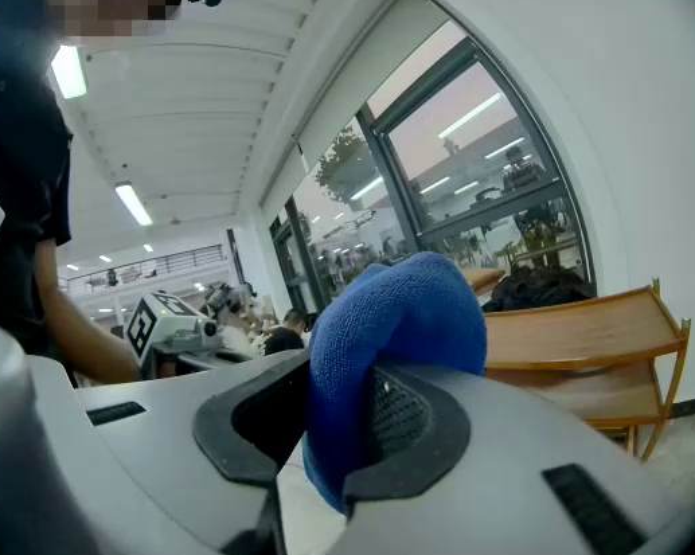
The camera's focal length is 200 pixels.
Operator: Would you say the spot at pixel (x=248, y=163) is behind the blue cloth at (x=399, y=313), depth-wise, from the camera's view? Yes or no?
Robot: Yes.
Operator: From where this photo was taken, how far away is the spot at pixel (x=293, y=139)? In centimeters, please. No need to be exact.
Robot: The camera is 181 cm from the spot at pixel (x=293, y=139).
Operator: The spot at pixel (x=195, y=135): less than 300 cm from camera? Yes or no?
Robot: Yes.
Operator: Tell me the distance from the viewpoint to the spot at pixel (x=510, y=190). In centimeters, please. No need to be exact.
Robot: 79 cm, roughly.
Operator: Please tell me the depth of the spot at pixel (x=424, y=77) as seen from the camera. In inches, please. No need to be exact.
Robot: Roughly 31 in from the viewpoint.
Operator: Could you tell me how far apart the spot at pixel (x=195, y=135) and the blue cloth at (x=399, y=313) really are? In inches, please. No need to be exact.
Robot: Close to 102 in.
